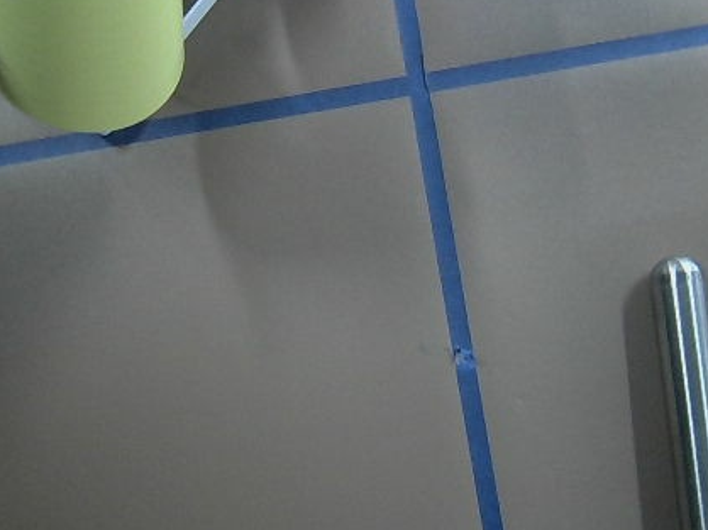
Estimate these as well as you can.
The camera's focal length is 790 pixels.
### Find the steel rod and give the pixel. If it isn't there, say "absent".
(700, 469)

